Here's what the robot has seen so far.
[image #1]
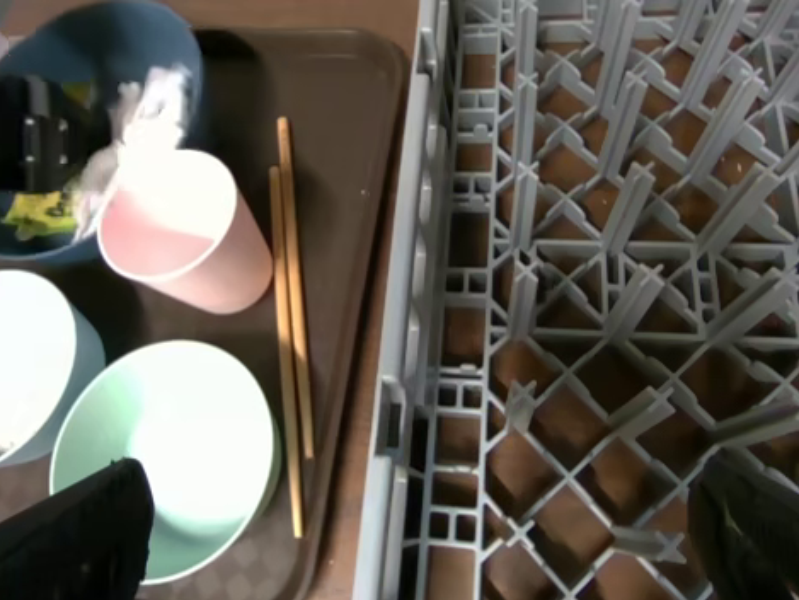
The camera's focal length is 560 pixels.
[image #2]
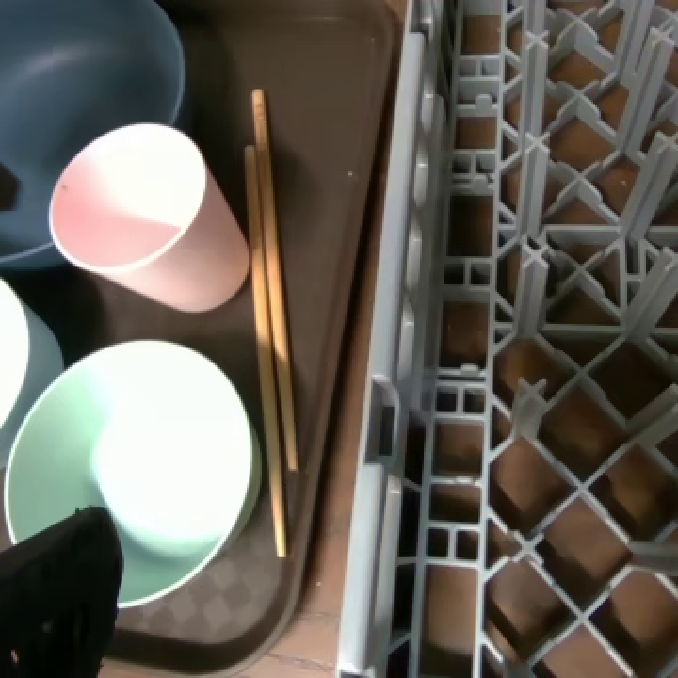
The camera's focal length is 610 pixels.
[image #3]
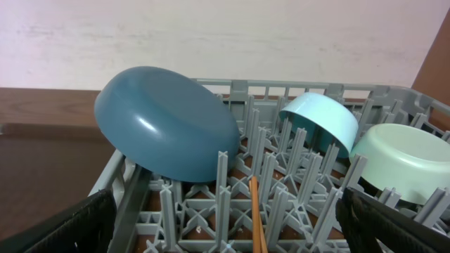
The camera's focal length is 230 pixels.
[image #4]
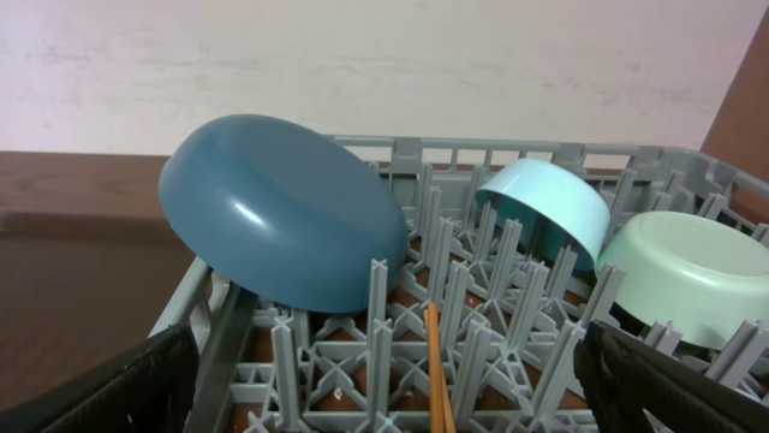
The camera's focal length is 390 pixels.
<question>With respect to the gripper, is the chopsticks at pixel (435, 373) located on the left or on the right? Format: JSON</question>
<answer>{"estimate": "right"}</answer>
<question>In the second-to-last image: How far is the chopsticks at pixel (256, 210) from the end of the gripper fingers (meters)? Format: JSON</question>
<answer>{"estimate_m": 0.183}</answer>
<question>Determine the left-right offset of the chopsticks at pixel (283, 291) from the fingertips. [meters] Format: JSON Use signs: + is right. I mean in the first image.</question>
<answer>{"right_m": -0.082}</answer>
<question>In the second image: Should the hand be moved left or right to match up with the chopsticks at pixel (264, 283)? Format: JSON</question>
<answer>{"estimate": "left"}</answer>
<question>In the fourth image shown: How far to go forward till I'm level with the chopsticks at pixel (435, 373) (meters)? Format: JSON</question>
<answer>{"estimate_m": 0.116}</answer>
